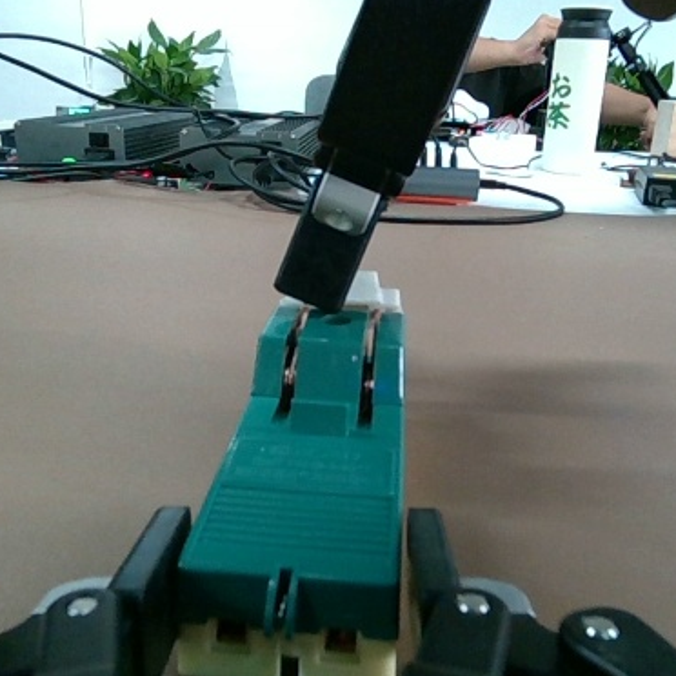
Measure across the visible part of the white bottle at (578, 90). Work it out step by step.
Actual size ≈ 6.8 cm
Endpoints: (549, 87), (601, 93)
Apparent size = sqrt((601 - 549)^2 + (93 - 87)^2) = 52 px
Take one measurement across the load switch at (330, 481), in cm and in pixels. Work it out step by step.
Actual size ≈ 4.3 cm
Endpoints: (214, 475), (403, 485)
Apparent size = sqrt((403 - 214)^2 + (485 - 475)^2) = 189 px
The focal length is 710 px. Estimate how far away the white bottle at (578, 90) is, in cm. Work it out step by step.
Depth = focal length * actual size / apparent size = 710 * 6.8 / 52 = 92.8 cm
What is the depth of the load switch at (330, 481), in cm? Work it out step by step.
Depth = focal length * actual size / apparent size = 710 * 4.3 / 189 = 16.2 cm
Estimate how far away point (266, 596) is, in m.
0.133
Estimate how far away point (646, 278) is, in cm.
44.9
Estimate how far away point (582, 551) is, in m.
0.190
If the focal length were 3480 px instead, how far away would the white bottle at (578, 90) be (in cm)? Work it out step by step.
Depth = focal length * actual size / apparent size = 3480 * 6.8 / 52 = 455.1 cm
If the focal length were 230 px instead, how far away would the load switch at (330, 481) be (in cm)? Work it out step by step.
Depth = focal length * actual size / apparent size = 230 * 4.3 / 189 = 5.2 cm
